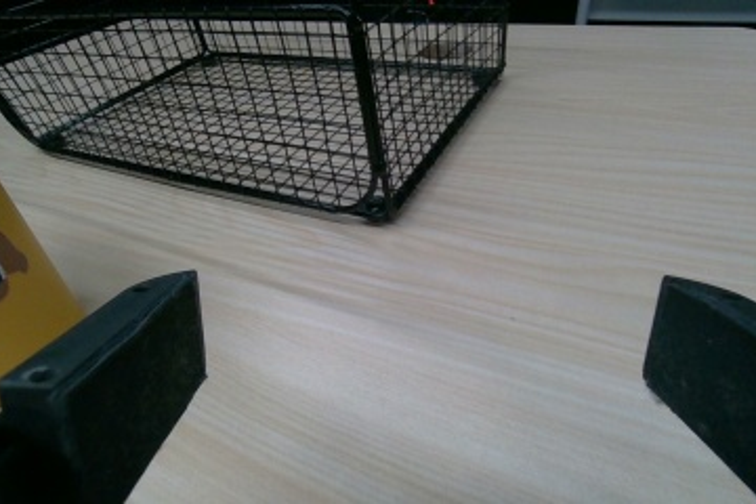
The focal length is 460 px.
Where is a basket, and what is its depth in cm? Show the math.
Pixel: (284, 101)
Opposite edges: (1, 110), (471, 110)
Span in pixels = 471 - 1 = 470 px
Physical span ~ 35.0 cm
Distance = focal length * physical span / span in pixels = 460 * 35.0 / 470 = 34.3 cm
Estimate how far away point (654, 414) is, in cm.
15.2
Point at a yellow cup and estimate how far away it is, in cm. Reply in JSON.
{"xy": [5, 305], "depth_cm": 16.5}
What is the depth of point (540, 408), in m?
0.158
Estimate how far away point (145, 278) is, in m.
0.231
